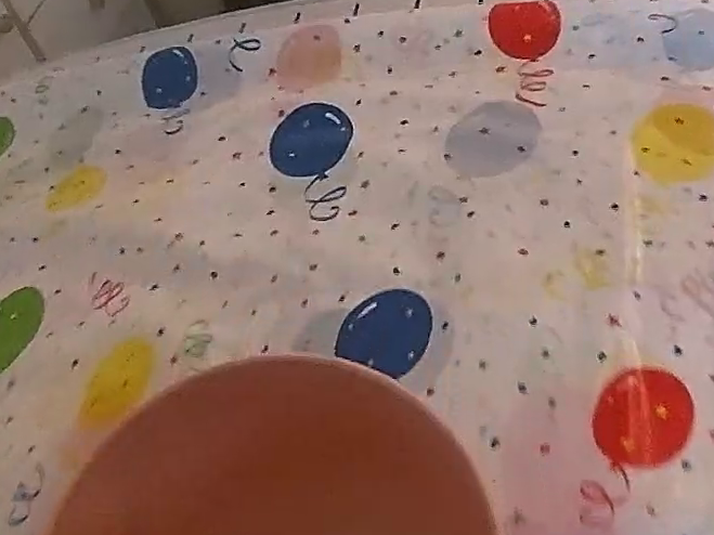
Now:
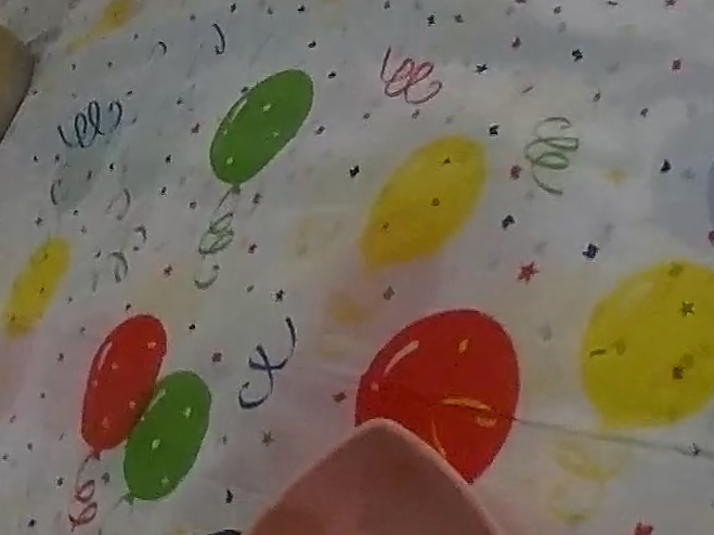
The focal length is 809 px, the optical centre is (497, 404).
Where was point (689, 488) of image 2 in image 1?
out of view
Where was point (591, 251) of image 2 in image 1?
hidden
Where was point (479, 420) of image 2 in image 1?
hidden
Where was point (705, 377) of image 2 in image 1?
hidden
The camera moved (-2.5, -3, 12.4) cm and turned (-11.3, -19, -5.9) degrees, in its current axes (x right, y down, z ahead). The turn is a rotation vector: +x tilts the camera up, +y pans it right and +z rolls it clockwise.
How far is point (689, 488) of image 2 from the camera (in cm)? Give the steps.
Match in image 1: out of view, so can't triangulate
Depth ≈ 17.1 cm
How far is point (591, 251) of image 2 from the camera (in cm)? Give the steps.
Match in image 1: hidden, so can't triangulate
Depth ≈ 20.2 cm
